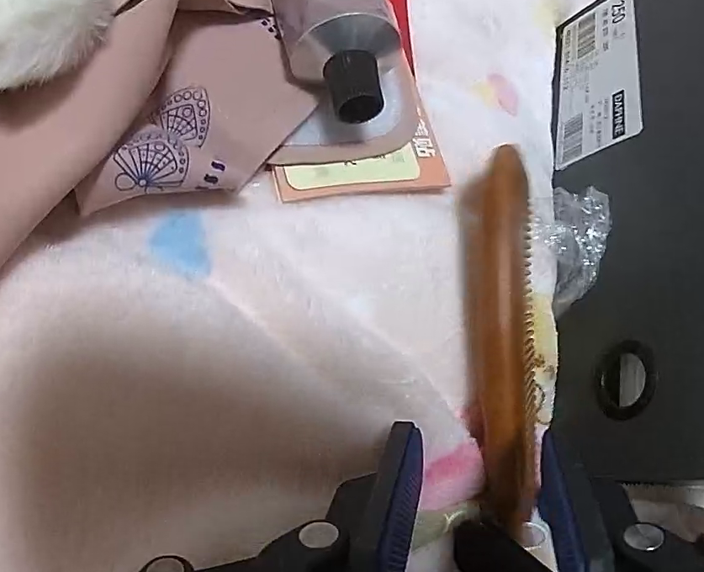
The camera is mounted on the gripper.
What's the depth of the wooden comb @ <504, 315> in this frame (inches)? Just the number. 5
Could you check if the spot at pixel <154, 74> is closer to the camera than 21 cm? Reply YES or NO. YES
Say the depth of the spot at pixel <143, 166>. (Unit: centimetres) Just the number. 10
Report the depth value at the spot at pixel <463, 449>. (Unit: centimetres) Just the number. 13
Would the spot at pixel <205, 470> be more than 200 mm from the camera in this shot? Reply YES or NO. NO
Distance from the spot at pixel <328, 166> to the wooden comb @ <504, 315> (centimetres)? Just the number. 6
